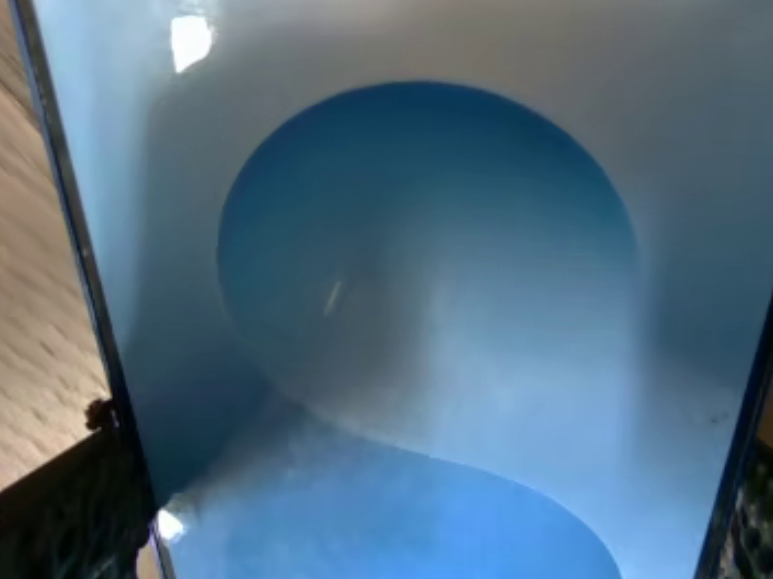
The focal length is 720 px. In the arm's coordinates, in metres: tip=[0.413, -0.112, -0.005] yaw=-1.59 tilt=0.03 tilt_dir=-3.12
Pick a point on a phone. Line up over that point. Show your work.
Phone: at (445, 58)
Going straight down, the gripper lands at: (428, 474)
Gap right in the image: about 0.001 m
Gap up in the image: about 0.058 m
Image right, in the arm's axes = (cos(yaw), sin(yaw)) = (cos(-1.59), sin(-1.59)) = (-0.019, -1.000)
Image up, in the arm's axes = (-sin(yaw), cos(yaw)) = (1.000, -0.019)
Move = gap right * image right + gap up * image up = 0.001 * (-0.019, -1.000) + 0.058 * (1.000, -0.019) = (0.058, -0.002) m
New position = tip + move = (0.413, -0.112) + (0.058, -0.002) = (0.471, -0.114) m
Length of the move = sqrt(0.058^2 + (-0.002)^2) = 0.058 m
Already lined up (within 0.02 m)? 0.058 >= 0.02, so no
